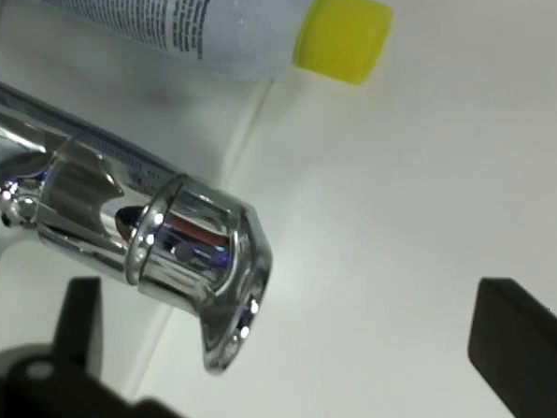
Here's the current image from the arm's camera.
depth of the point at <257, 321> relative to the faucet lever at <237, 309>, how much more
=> 3.3in more distance.
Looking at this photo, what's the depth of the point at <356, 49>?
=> It's 10.9in away.
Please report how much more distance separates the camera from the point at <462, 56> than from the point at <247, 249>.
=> That's about 2.3in.
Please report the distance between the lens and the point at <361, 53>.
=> About 11.0in from the camera.
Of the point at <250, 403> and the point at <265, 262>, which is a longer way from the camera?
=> Probably the point at <250, 403>.
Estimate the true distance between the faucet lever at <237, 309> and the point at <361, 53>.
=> Just about 4.3in.
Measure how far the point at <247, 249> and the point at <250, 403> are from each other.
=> approx 4.6in
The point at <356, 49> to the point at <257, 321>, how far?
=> 5.6in or so.
